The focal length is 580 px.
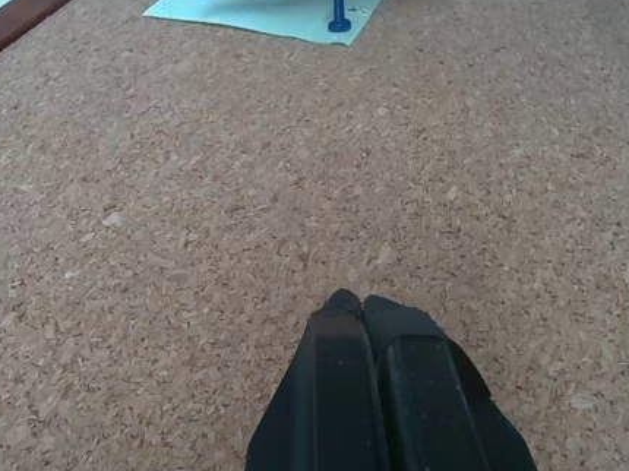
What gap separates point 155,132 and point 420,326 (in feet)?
0.324

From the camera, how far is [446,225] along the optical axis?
5.01 inches

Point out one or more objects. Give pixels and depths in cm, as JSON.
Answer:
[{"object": "corkboard", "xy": [139, 206], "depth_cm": 13.4}]

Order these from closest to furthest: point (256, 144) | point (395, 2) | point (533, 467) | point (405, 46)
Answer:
1. point (533, 467)
2. point (256, 144)
3. point (405, 46)
4. point (395, 2)

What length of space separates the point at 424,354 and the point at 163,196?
0.269 ft

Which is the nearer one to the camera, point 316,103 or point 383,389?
point 383,389

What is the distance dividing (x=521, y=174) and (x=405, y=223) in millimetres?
33

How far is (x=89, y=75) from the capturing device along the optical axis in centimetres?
17.6

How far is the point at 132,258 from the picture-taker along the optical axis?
0.123 m

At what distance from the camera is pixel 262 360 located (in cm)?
10.4

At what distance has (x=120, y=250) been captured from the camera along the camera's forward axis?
12.5 centimetres

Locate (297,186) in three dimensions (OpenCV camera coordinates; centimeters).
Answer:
(-0.4, -1.1, 13.7)

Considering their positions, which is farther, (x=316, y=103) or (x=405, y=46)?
(x=405, y=46)

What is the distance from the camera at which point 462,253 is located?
121mm

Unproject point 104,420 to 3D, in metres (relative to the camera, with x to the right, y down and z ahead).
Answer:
(-0.036, 0.032, 0.097)

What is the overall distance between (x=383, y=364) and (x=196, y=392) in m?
0.040

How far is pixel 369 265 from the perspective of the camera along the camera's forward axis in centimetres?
12.0

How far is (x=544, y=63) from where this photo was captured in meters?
0.173
